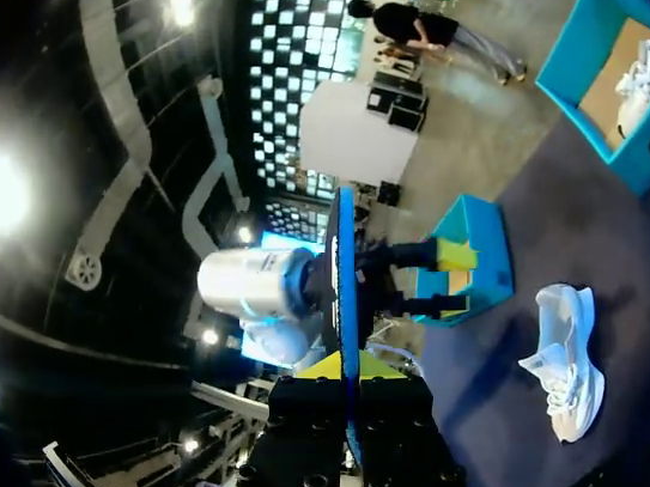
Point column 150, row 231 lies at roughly 4653 millimeters from the camera.
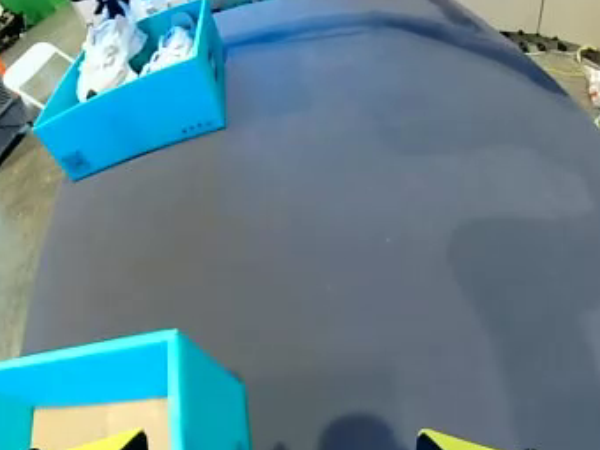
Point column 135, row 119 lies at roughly 536 millimeters from the camera.
